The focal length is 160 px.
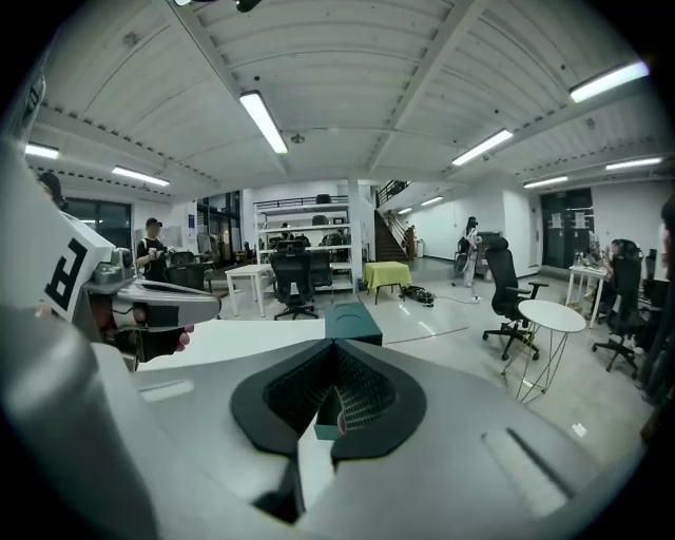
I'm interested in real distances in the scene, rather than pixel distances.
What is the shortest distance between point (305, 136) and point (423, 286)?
12.518 feet

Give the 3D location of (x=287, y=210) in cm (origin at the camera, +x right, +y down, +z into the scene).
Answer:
(-98.9, -108.3, 308.8)

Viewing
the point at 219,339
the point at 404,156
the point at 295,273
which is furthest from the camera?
the point at 404,156

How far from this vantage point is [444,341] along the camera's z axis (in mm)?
1481

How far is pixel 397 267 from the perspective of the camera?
8.390 feet

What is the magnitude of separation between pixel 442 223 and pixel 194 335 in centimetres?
615.9

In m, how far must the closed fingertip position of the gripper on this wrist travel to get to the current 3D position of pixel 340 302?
2.848

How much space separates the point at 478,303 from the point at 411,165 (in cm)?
322.4

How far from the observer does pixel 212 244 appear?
481.6 centimetres

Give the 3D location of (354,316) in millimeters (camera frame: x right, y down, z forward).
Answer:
(62, 175, 503)

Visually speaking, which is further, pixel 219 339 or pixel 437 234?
pixel 437 234

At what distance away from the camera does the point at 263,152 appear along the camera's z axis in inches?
96.56

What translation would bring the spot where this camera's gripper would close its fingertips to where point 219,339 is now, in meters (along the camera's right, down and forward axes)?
(-0.424, 0.229, 0.376)

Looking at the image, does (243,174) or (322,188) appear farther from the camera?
(322,188)

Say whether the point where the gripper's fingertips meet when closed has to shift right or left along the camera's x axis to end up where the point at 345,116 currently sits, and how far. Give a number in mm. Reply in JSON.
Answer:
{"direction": "right", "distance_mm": 140}

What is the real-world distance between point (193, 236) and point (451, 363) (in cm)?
671.5

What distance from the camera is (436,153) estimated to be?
254.0cm

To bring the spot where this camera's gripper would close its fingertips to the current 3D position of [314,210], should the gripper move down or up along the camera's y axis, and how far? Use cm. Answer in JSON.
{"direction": "up", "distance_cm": 121.5}

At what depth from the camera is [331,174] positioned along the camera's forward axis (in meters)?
3.412

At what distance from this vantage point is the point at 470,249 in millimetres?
2828

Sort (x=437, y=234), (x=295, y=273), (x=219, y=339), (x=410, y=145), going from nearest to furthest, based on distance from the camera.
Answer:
(x=219, y=339) → (x=295, y=273) → (x=410, y=145) → (x=437, y=234)

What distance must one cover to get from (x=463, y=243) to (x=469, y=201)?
177.4cm

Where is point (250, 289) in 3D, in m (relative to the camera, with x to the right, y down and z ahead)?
(-2.167, 0.664, 3.736)

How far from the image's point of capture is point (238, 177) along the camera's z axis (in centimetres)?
332.2

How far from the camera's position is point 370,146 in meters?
2.526

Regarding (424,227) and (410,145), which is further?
(424,227)

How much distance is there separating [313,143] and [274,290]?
100.13 inches
